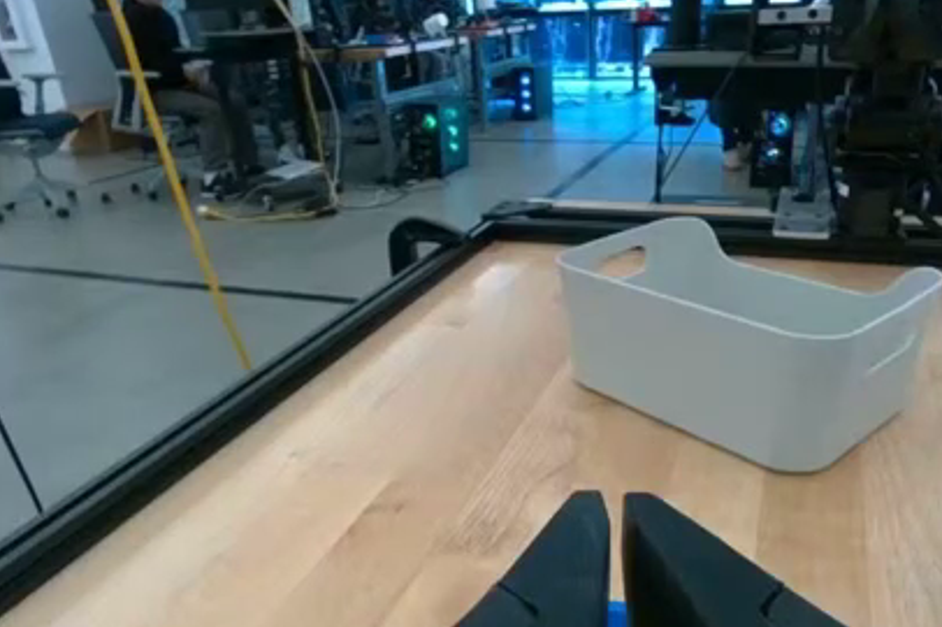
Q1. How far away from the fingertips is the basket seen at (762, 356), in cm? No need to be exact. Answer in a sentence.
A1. Measured at the fingertips, my distance to the basket seen at (762, 356) is 29 centimeters.

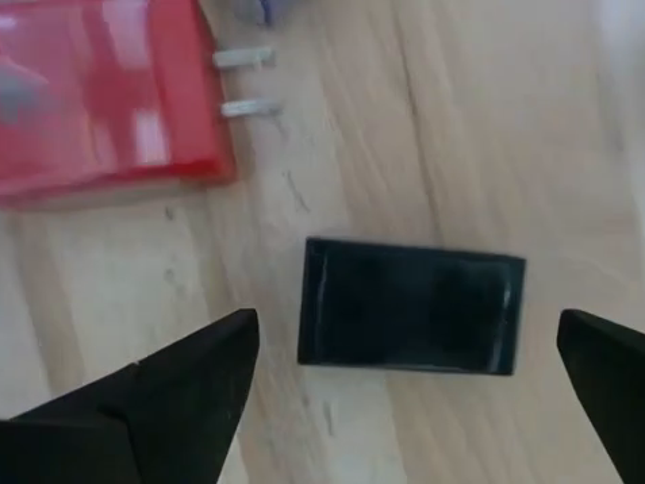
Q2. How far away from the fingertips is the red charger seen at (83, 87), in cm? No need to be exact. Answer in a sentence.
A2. Measured at the fingertips, my distance to the red charger seen at (83, 87) is 10 centimeters.

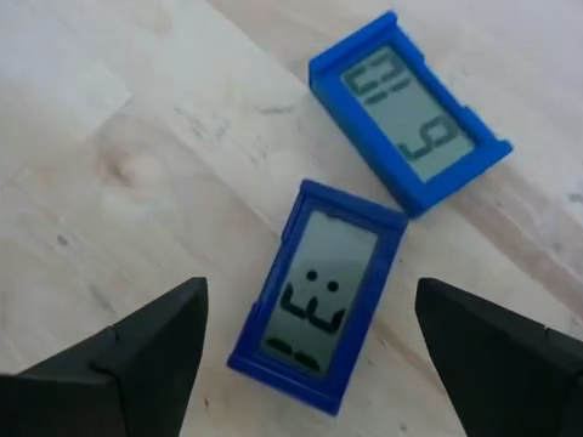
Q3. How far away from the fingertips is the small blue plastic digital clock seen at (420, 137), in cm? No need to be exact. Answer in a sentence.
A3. Measured at the fingertips, my distance to the small blue plastic digital clock seen at (420, 137) is 6 centimeters.

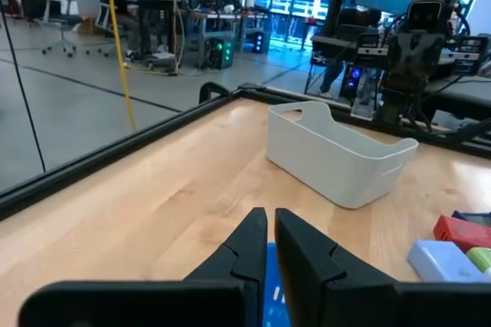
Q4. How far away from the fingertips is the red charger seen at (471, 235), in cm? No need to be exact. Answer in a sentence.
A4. Measured at the fingertips, my distance to the red charger seen at (471, 235) is 35 centimeters.

